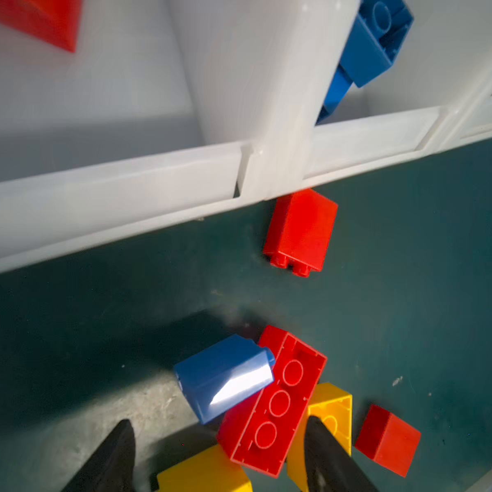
### From the camera's view, which side of the small blue plastic brick near (227,373) should you push, left or right, to slide it away from the small red lego near (304,216)?
(a) left (b) right
b

### A person faces the camera. To push the small red lego near (304,216) toward the small blue plastic brick near (227,373), which way should they slide it, their right or left?
(a) left (b) right
b

